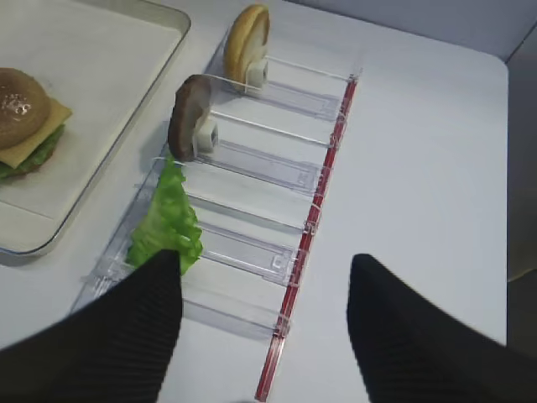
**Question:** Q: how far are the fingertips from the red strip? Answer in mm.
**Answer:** 271

